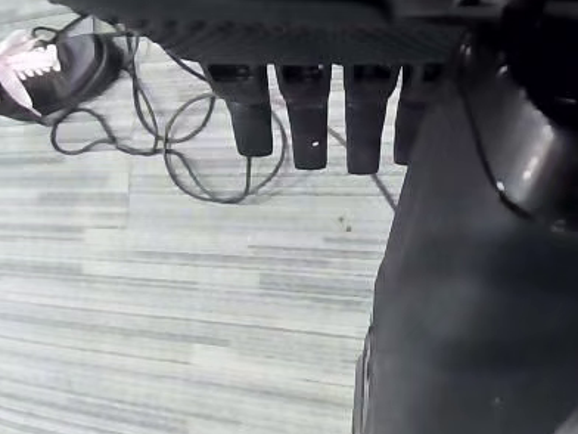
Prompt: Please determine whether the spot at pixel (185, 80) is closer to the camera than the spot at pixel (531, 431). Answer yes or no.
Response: no

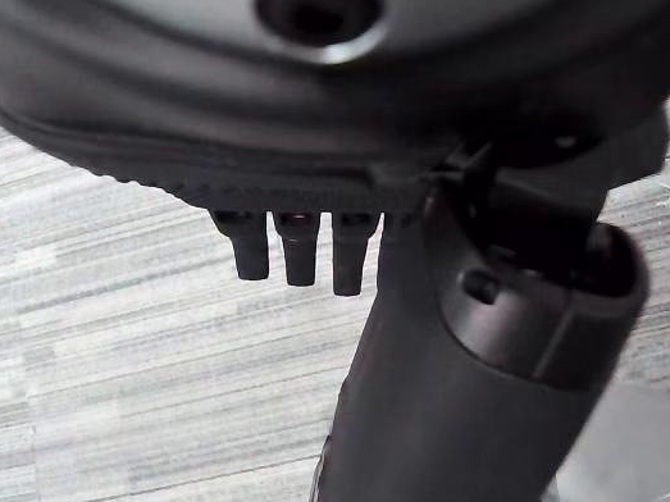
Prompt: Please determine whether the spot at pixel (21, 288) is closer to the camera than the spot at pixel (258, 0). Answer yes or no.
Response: no

